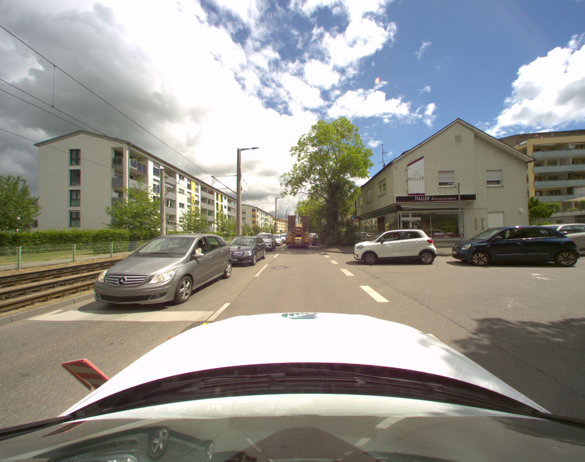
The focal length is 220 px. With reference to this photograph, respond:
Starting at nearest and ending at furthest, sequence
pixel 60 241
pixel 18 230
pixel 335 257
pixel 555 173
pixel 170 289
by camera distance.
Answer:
pixel 170 289
pixel 335 257
pixel 18 230
pixel 60 241
pixel 555 173

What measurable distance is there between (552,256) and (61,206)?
46.4 m

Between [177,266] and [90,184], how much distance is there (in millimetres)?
35340

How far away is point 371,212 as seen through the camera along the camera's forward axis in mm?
22520

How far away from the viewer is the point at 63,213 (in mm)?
29360

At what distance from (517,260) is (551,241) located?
122 cm

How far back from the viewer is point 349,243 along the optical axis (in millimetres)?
20596

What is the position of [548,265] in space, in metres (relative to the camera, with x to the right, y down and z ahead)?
(9.39, 1.31, 8.15)

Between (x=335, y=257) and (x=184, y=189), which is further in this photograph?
(x=184, y=189)

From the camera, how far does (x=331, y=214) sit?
2307 cm

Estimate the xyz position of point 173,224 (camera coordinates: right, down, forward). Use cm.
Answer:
(-2280, -103, 4043)

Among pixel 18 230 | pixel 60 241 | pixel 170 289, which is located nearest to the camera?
pixel 170 289

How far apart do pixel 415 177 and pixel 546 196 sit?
144 ft

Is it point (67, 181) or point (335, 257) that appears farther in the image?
point (67, 181)

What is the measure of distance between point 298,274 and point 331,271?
1.32m

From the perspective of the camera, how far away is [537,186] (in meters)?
40.3

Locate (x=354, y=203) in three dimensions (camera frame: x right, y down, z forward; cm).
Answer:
(752, -338, 2828)

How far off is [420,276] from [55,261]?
69.9ft

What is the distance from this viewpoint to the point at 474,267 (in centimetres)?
833

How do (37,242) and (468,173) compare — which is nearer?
(468,173)

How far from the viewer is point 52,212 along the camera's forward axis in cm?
2942

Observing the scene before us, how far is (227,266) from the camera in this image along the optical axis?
774 cm

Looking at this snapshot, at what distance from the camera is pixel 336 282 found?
6847mm
